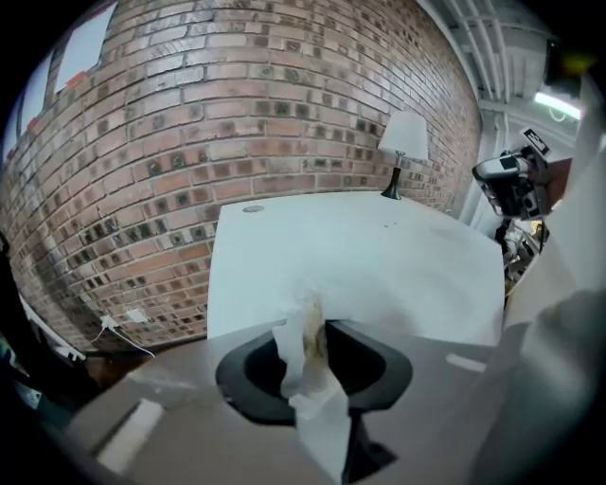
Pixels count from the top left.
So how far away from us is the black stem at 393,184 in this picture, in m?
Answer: ~0.550 metres
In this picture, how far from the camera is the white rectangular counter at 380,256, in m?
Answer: ~0.221 metres
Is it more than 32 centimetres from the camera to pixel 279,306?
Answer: no
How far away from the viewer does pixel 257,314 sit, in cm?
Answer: ~13.5 centimetres
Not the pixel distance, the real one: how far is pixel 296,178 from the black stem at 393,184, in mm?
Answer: ~424 millimetres
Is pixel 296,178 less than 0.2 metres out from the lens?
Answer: no
